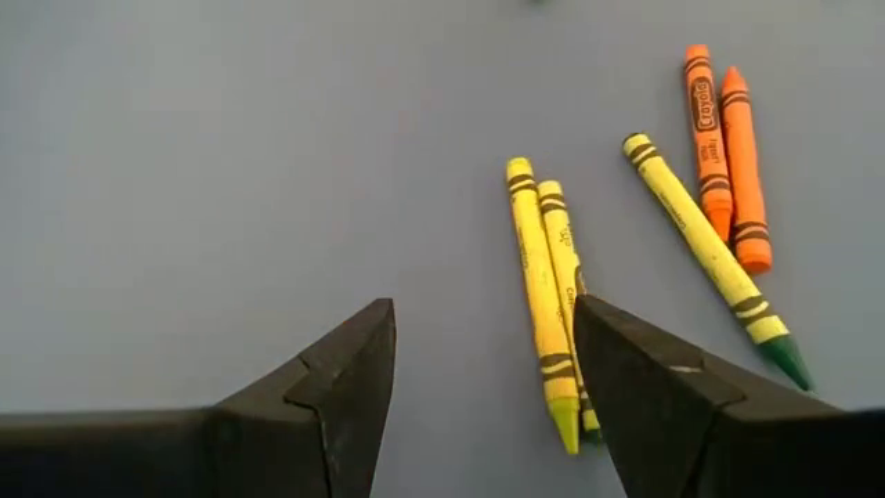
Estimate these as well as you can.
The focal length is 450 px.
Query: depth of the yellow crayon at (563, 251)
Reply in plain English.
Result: Estimated at 13.6 centimetres.
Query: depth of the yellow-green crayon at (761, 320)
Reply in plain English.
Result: Estimated at 12.7 centimetres.
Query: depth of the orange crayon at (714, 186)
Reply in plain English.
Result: Estimated at 14.8 centimetres.
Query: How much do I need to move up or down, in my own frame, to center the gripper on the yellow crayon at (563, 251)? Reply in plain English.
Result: Looks like 0.7 centimetres up.
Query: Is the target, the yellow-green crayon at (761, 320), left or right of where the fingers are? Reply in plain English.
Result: My answer: right.
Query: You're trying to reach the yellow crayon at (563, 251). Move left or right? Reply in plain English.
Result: Confirmed: right.
